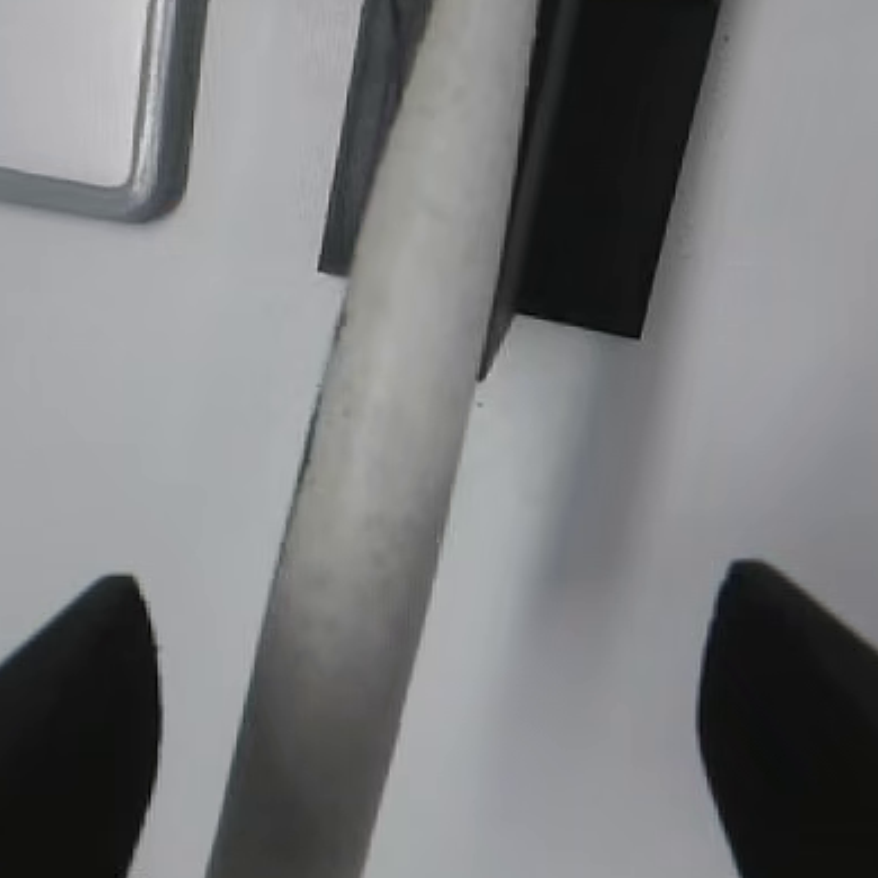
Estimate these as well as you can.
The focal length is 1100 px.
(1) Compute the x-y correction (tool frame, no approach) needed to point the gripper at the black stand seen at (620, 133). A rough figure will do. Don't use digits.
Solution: Forty-five millimetres right and thirty-one millimetres up
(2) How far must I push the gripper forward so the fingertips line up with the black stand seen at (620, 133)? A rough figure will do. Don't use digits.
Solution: One hundred fifty-one millimetres
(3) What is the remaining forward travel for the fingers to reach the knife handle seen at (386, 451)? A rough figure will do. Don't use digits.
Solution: Eleven millimetres
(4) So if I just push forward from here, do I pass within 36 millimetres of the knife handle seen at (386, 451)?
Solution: Yes
